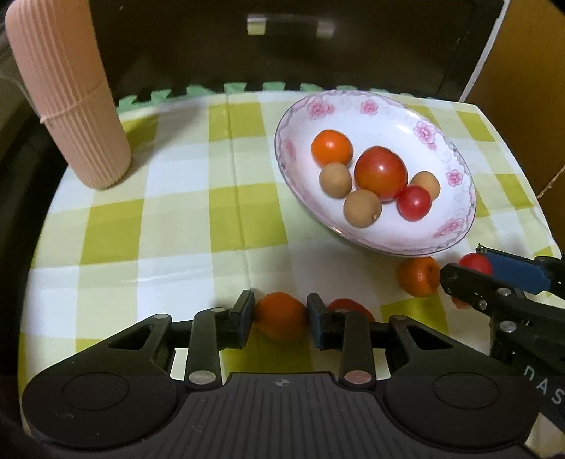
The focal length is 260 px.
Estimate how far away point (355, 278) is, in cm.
18.4
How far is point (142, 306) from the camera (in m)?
0.158
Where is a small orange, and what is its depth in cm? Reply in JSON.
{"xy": [330, 145], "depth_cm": 19.5}
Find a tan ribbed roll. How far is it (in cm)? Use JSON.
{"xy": [97, 134], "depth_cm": 15.1}
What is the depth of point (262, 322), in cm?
13.7
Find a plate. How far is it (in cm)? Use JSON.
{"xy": [371, 120], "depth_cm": 24.6}
